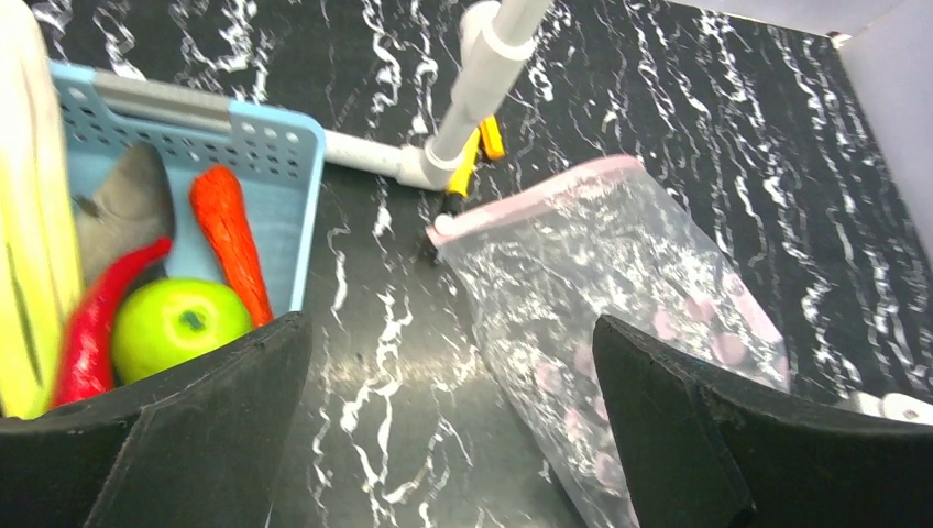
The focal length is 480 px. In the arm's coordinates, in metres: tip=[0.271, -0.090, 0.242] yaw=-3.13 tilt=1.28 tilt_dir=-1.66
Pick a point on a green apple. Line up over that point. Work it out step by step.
Green apple: at (183, 316)
Going straight down, the gripper lands at: (356, 403)
Error right in the picture ≈ -0.111 m
Error up in the picture ≈ 0.036 m
Picture right, in the arm's axes = (cos(yaw), sin(yaw)) = (cos(-3.13), sin(-3.13)) = (-1.000, -0.012)
Picture up, in the arm's axes = (-sin(yaw), cos(yaw)) = (0.012, -1.000)
Move = error right · picture right + error up · picture up = -0.111 · (-1.000, -0.012) + 0.036 · (0.012, -1.000) = (0.111, -0.035) m
Target = tip + move = (0.271, -0.090) + (0.111, -0.035) = (0.382, -0.125) m
Length of the move = √(0.111² + (-0.035)²) = 0.116 m
Lined up before the move (within 0.02 m)? 0.116 ≥ 0.02, so no
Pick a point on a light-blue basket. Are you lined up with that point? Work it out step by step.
Light-blue basket: at (205, 129)
Going straight down, the gripper lands at: (356, 403)
Error right in the picture ≈ -0.126 m
Error up in the picture ≈ 0.172 m
Picture right, in the arm's axes = (cos(yaw), sin(yaw)) = (cos(-3.13), sin(-3.13)) = (-1.000, -0.012)
Picture up, in the arm's axes = (-sin(yaw), cos(yaw)) = (0.012, -1.000)
Move = error right · picture right + error up · picture up = -0.126 · (-1.000, -0.012) + 0.172 · (0.012, -1.000) = (0.128, -0.170) m
Target = tip + move = (0.271, -0.090) + (0.128, -0.170) = (0.399, -0.260) m
Length of the move = √(0.128² + (-0.170)²) = 0.213 m
Lined up (within 0.02 m)? 0.213 ≥ 0.02, so no
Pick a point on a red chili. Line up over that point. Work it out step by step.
Red chili: at (86, 374)
Going straight down, the gripper lands at: (356, 403)
Error right in the picture ≈ -0.150 m
Error up in the picture ≈ 0.001 m
Picture right, in the arm's axes = (cos(yaw), sin(yaw)) = (cos(-3.13), sin(-3.13)) = (-1.000, -0.012)
Picture up, in the arm's axes = (-sin(yaw), cos(yaw)) = (0.012, -1.000)
Move = error right · picture right + error up · picture up = -0.150 · (-1.000, -0.012) + 0.001 · (0.012, -1.000) = (0.150, 0.001) m
Target = tip + move = (0.271, -0.090) + (0.150, 0.001) = (0.421, -0.089) m
Length of the move = √(0.150² + 0.001²) = 0.150 m
Lined up before the move (within 0.02 m)? 0.150 ≥ 0.02, so no
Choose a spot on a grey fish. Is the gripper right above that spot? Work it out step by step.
Grey fish: at (124, 217)
Going straight down, the gripper lands at: (356, 403)
Error right in the picture ≈ -0.165 m
Error up in the picture ≈ 0.106 m
Picture right, in the arm's axes = (cos(yaw), sin(yaw)) = (cos(-3.13), sin(-3.13)) = (-1.000, -0.012)
Picture up, in the arm's axes = (-sin(yaw), cos(yaw)) = (0.012, -1.000)
Move = error right · picture right + error up · picture up = -0.165 · (-1.000, -0.012) + 0.106 · (0.012, -1.000) = (0.166, -0.104) m
Target = tip + move = (0.271, -0.090) + (0.166, -0.104) = (0.437, -0.194) m
Length of the move = √(0.166² + (-0.104)²) = 0.196 m
Lined up (within 0.02 m)? 0.196 ≥ 0.02, so no
